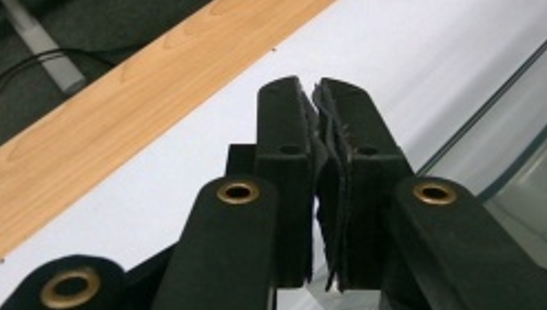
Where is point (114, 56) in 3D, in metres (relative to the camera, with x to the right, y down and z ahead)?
(-0.450, -0.279, 1.351)

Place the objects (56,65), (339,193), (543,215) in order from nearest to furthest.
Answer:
1. (339,193)
2. (543,215)
3. (56,65)

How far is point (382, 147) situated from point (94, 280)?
0.170ft

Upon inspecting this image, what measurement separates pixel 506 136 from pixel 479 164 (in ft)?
0.078

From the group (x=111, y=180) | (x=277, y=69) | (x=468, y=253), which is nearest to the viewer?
(x=468, y=253)

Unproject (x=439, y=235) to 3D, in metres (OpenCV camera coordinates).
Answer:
(0.023, 0.011, 0.068)

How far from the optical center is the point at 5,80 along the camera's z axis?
137.1 cm

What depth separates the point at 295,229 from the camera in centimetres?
8.5

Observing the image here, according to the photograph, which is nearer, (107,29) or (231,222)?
(231,222)

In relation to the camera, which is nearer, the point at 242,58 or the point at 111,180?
the point at 111,180

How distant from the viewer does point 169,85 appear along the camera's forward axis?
341 mm

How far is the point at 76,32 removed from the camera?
1449mm

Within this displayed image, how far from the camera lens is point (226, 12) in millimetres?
377

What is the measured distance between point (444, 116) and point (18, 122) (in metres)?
1.268

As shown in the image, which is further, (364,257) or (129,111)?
(129,111)

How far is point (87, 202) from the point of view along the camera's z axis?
26.9 cm

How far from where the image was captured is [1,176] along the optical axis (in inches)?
12.44

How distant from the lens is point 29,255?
0.838 ft

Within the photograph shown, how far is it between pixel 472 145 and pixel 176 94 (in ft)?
0.642

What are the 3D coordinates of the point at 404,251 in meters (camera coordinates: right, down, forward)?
(0.020, 0.015, 0.075)

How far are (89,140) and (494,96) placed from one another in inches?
10.00

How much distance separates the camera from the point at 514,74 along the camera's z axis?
27.5 centimetres

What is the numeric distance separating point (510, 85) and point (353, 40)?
0.098 m
